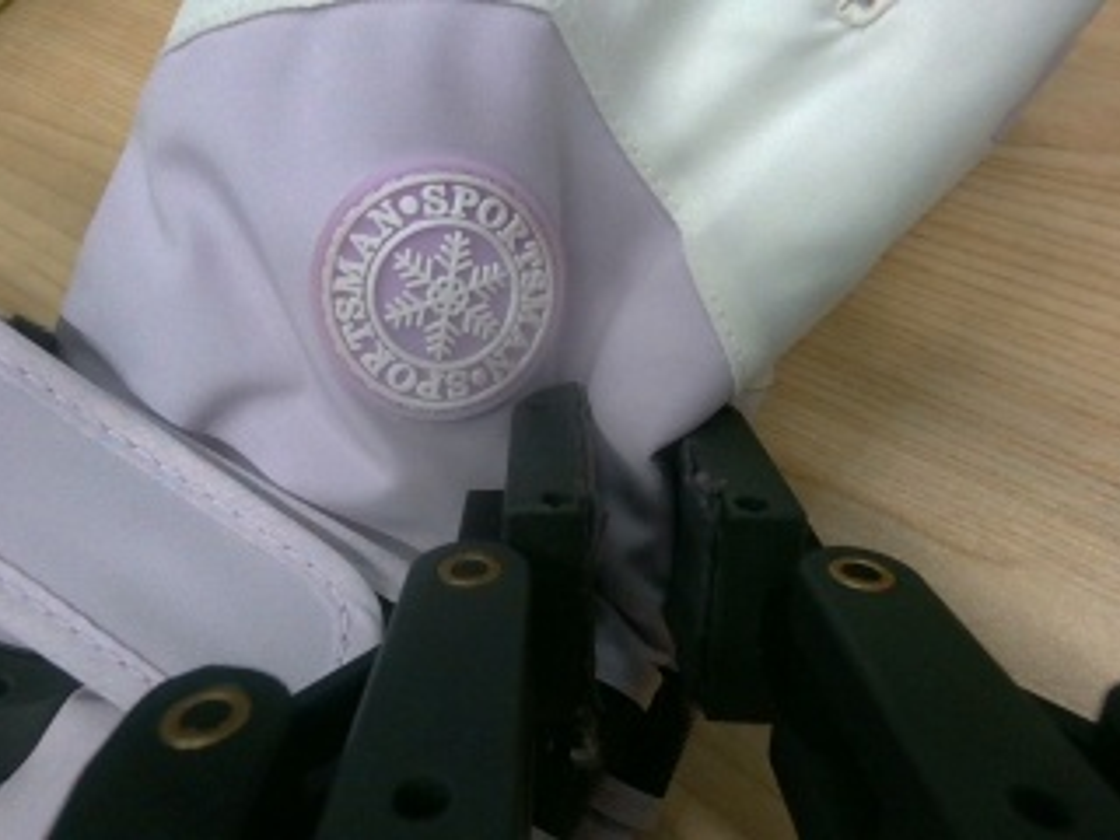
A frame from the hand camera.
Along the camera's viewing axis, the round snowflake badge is 3.5 in out.
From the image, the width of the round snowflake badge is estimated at 1.1 in.
